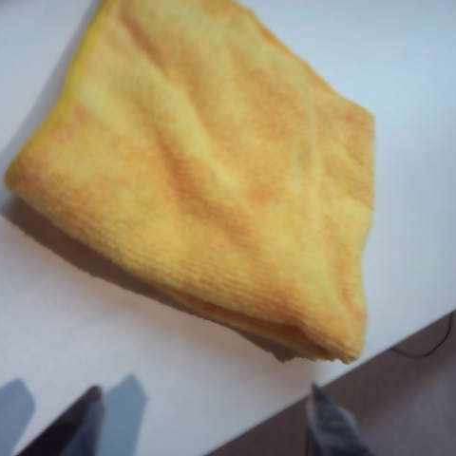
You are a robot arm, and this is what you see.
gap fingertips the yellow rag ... 0.102 m
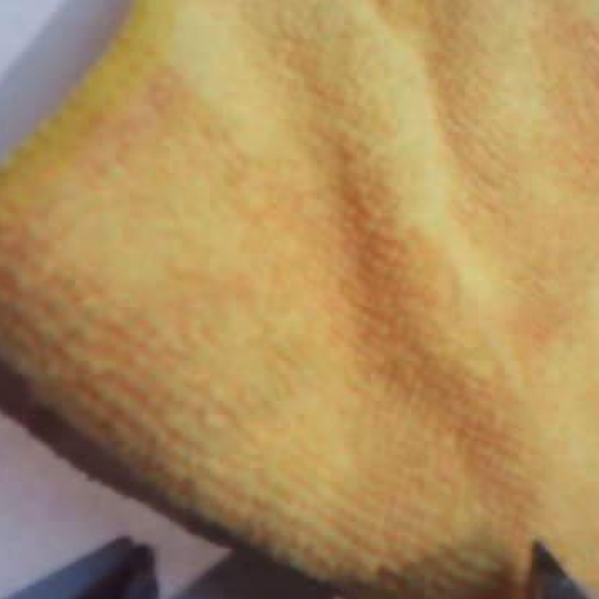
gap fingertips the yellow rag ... 0.046 m
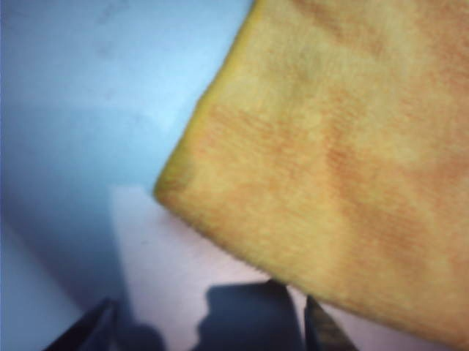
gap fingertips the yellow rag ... 0.055 m
